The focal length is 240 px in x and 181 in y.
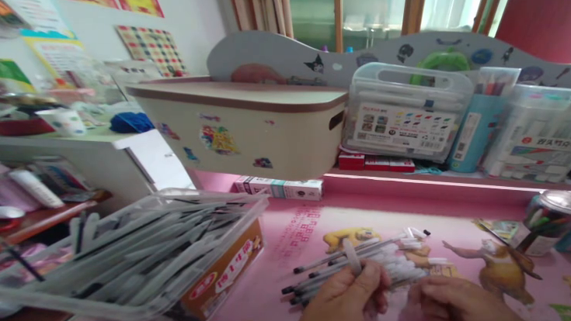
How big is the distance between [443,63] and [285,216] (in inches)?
16.89

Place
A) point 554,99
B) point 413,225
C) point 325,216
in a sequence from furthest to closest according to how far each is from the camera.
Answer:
point 325,216
point 413,225
point 554,99

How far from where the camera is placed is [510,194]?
0.44 metres

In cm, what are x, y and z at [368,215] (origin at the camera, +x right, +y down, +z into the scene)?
(16.0, 14.4, 44.5)

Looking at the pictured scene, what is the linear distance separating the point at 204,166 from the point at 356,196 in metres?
0.31

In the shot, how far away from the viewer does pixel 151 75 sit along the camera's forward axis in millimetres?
1386

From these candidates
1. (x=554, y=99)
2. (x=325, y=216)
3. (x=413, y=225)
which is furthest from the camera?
(x=325, y=216)

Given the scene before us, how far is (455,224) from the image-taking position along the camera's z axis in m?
0.37

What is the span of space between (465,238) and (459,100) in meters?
0.30

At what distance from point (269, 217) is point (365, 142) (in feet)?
0.87

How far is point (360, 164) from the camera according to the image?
353 millimetres

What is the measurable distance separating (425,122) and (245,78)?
0.31 m

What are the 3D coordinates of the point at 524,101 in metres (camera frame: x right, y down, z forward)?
(0.279, -0.100, 0.226)

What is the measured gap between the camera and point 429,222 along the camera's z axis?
39.3 cm

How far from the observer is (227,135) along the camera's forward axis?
12.58 inches

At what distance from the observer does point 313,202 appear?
514 mm

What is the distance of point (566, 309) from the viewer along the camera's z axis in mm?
183

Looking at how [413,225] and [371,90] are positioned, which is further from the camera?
[413,225]

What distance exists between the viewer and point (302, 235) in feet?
1.37

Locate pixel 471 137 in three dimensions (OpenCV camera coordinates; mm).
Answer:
(257, -47, 285)

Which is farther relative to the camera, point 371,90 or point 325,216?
point 325,216

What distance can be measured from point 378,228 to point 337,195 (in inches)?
5.85

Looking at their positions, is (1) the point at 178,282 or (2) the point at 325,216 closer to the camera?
(1) the point at 178,282
